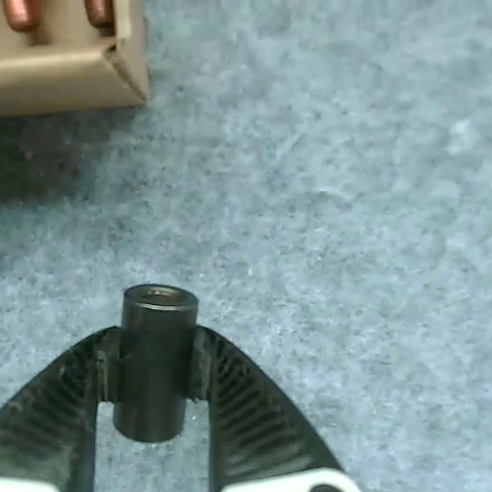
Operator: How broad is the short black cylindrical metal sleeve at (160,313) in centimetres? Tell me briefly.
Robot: Somewhere near 1.7 centimetres.
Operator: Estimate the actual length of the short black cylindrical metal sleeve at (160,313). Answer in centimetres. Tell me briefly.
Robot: Roughly 3.8 centimetres.
